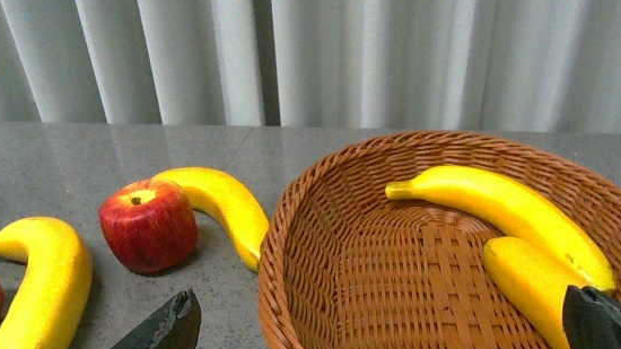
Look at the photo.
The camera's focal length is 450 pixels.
1. How wide is the apple @ (148, 226) from the gripper's point of view?
6cm.
